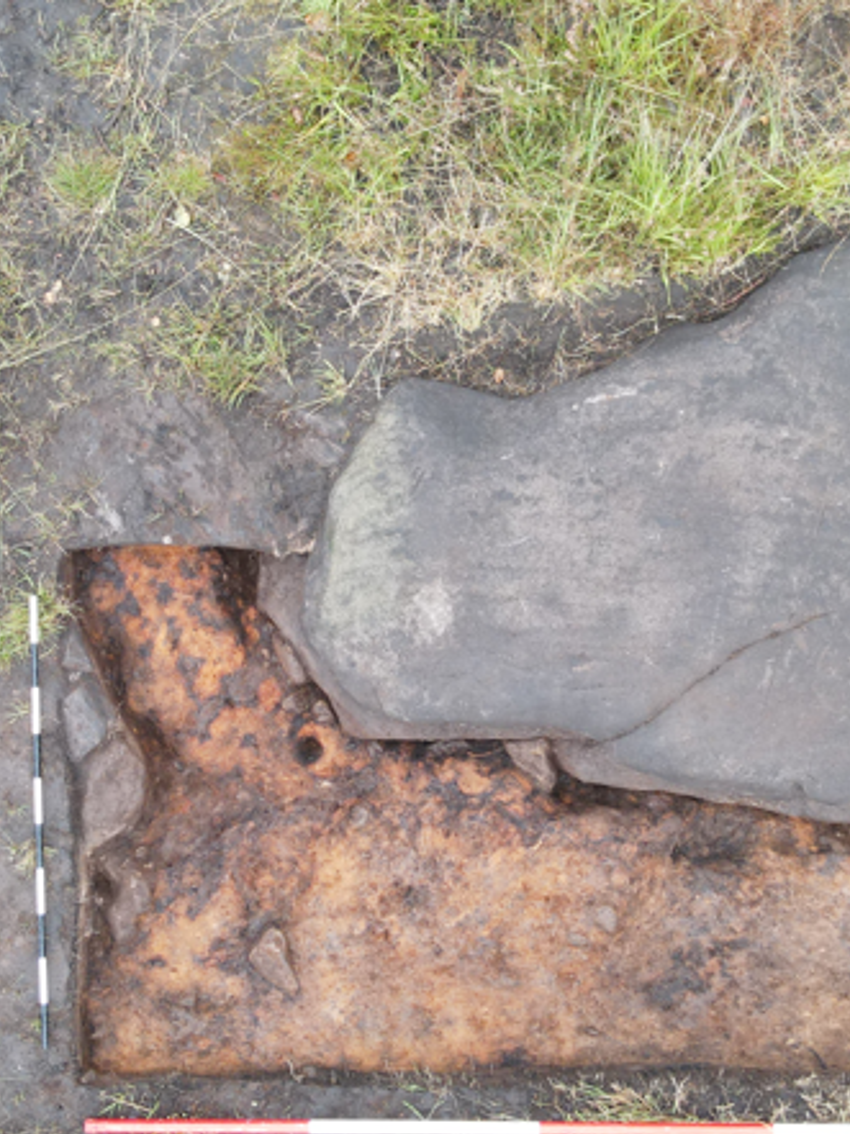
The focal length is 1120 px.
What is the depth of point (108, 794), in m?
2.527
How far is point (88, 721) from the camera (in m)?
2.516
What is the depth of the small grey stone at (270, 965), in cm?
255.9
